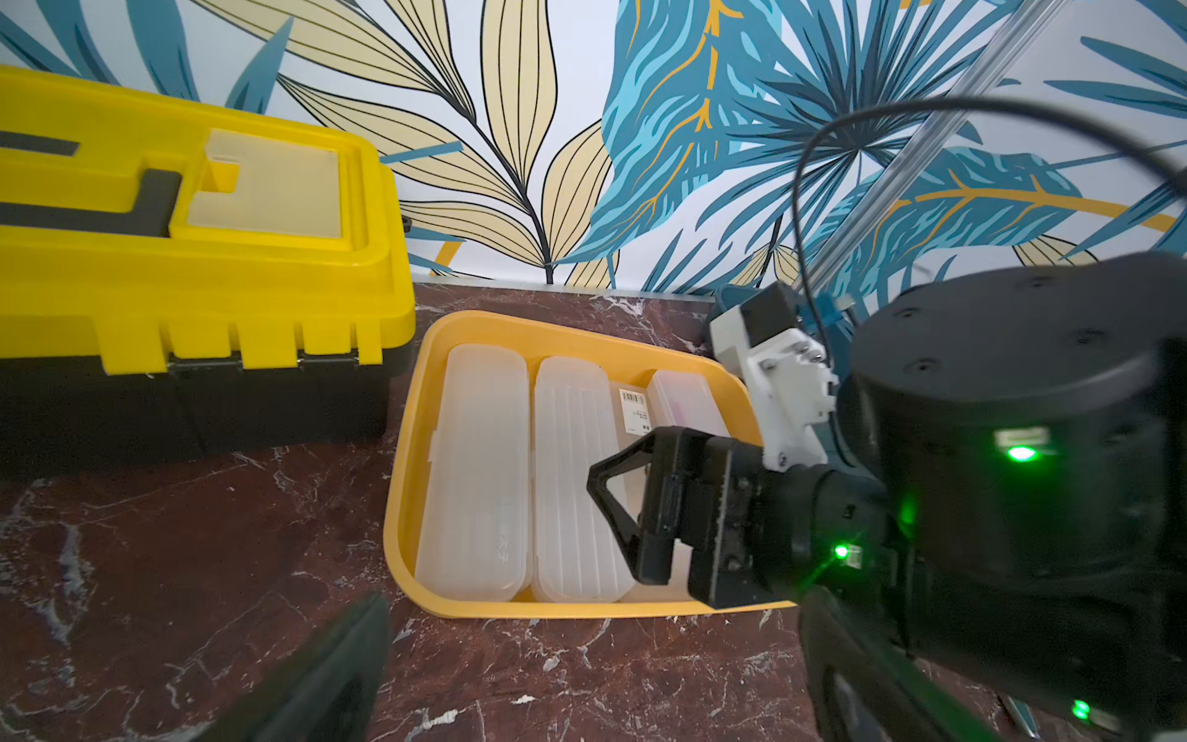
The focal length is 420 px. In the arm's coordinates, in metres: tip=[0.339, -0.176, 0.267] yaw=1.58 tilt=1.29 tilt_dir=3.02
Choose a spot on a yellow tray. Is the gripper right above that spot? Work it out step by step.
Yellow tray: at (628, 359)
Going straight down, the gripper lands at: (437, 740)
Error right in the picture ≈ 0.121 m
Error up in the picture ≈ 0.304 m
Picture right, in the arm's axes = (cos(yaw), sin(yaw)) = (cos(1.58), sin(1.58)) = (-0.009, 1.000)
Picture up, in the arm's axes = (-sin(yaw), cos(yaw)) = (-1.000, -0.009)
Move = error right × picture right + error up × picture up = 0.121 × (-0.009, 1.000) + 0.304 × (-1.000, -0.009) = (-0.305, 0.118) m
Goal = tip + move = (0.339, -0.176) + (-0.305, 0.118) = (0.034, -0.058) m
Distance to move = √((-0.305)² + 0.118²) = 0.327 m
Lined up (within 0.02 m)? 0.327 ≥ 0.02, so no
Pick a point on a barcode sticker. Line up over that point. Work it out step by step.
Barcode sticker: at (637, 421)
Going straight down, the gripper lands at: (437, 740)
Error right in the picture ≈ 0.141 m
Error up in the picture ≈ 0.249 m
Picture right, in the arm's axes = (cos(yaw), sin(yaw)) = (cos(1.58), sin(1.58)) = (-0.009, 1.000)
Picture up, in the arm's axes = (-sin(yaw), cos(yaw)) = (-1.000, -0.009)
Move = error right × picture right + error up × picture up = 0.141 × (-0.009, 1.000) + 0.249 × (-1.000, -0.009) = (-0.250, 0.139) m
Goal = tip + move = (0.339, -0.176) + (-0.250, 0.139) = (0.089, -0.037) m
Distance to move = √((-0.250)² + 0.139²) = 0.286 m
Lined up already (within 0.02 m)? 0.286 ≥ 0.02, so no
